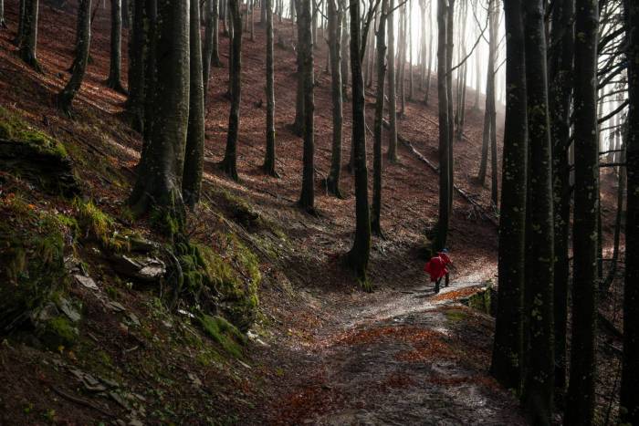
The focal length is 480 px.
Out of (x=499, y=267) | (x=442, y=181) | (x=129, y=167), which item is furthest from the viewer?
(x=442, y=181)

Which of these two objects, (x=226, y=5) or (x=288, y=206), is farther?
(x=226, y=5)

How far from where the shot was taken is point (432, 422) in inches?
220

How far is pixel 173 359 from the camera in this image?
5.25 m

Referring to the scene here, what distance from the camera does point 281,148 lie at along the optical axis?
2252cm

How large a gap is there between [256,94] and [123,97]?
11.4m

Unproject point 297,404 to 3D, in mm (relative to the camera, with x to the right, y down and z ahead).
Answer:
(-282, 2414, 6004)

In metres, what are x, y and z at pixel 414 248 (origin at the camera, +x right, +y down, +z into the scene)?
(3.66, 1.37, 18.30)

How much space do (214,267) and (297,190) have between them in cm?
1084

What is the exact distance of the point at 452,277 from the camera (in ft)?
56.2

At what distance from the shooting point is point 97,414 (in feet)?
12.2

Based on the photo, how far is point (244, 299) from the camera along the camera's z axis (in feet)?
26.7

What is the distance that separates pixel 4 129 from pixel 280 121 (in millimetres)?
20603

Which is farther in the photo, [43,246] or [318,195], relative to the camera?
[318,195]

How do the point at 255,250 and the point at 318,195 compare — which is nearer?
the point at 255,250

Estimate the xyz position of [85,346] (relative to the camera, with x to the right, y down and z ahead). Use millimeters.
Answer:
(-2120, 1207, 4316)

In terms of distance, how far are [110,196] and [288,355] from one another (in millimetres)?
3842

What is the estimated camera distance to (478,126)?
3938cm

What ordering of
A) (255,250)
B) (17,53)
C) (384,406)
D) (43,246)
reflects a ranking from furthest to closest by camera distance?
(17,53) → (255,250) → (384,406) → (43,246)

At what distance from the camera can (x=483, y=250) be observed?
2083 centimetres

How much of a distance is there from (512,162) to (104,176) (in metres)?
6.60

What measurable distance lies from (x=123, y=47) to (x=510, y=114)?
28.0 metres

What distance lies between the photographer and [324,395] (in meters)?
6.27
